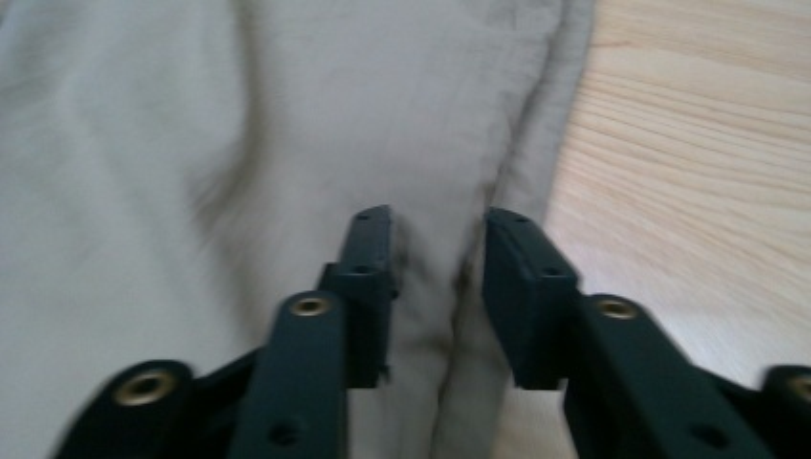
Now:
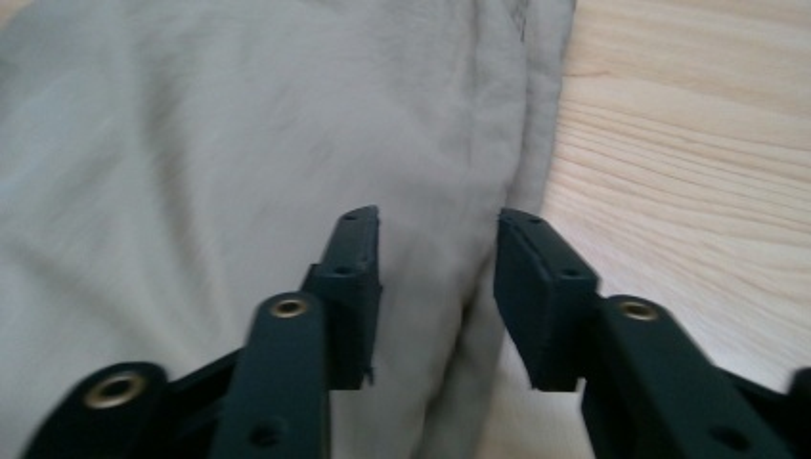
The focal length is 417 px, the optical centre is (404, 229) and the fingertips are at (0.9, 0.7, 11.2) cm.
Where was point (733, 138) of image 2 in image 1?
[759, 107]
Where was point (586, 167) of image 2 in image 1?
[608, 135]
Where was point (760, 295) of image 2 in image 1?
[790, 262]
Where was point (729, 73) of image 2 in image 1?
[754, 43]
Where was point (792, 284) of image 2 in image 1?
out of view
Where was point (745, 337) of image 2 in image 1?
[776, 304]
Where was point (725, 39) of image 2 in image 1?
[750, 9]
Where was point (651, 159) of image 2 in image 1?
[675, 128]
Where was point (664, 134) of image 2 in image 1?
[688, 104]
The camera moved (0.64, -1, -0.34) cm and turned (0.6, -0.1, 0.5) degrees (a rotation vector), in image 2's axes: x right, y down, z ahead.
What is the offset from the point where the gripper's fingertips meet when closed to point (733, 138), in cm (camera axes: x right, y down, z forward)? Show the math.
In image 1: (759, 107)
Lens distortion: small
With the camera's turn undone = (759, 107) rotated by (-0.6, 0.1, -0.5) degrees = (758, 108)
Parallax in y = 108 - 138 = -30 px
Pixels from centre = 108 - 229 = -121 px
Depth = (focal length * move down - pixels from centre * move ahead) / parallax = (417 * (-1) - (-121) * (-0.34)) / (-30) = (-417 - 41.14) / (-30) = -458.14 / (-30) = 15.3 cm
Right of the camera = (x - centre x) * depth / focal length = (733 - 404) * 15.3 / 417 = 12.1 cm
Down from the camera = (y - centre y) * depth / focal length = (138 - 229) * 15.3 / 417 = -3.3 cm
Offset = (right, down, depth) - fingertips = (12.1, -3.3, 15.3) - (0.9, 0.7, 11.2) = (11.2, -4.0, 4.1) cm
Is that point where the fingertips would close? no
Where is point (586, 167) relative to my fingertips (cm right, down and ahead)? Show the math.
In image 1: (608, 135)
Lens distortion: small
With the camera's turn undone = (608, 135) rotated by (-0.6, 0.1, -0.5) degrees = (608, 138)
Parallax in y = 138 - 167 = -29 px
Pixels from centre = 138 - 229 = -91 px
Depth = (focal length * move down - pixels from centre * move ahead) / parallax = (417 * (-1) - (-91) * (-0.34)) / (-29) = (-417 - 30.94) / (-29) = -447.94 / (-29) = 15.4 cm
Right of the camera = (x - centre x) * depth / focal length = (586 - 404) * 15.4 / 417 = 6.7 cm
Down from the camera = (y - centre y) * depth / focal length = (167 - 229) * 15.4 / 417 = -2.3 cm
Offset = (right, down, depth) - fingertips = (6.7, -2.3, 15.4) - (0.9, 0.7, 11.2) = (5.8, -3.0, 4.2) cm
Is that point where the fingertips would close? no
